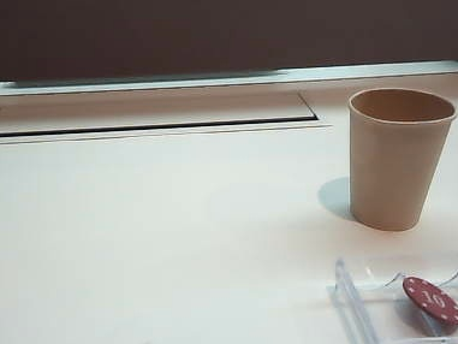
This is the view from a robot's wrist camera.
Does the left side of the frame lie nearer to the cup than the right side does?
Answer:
no
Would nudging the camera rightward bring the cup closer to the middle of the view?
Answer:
yes
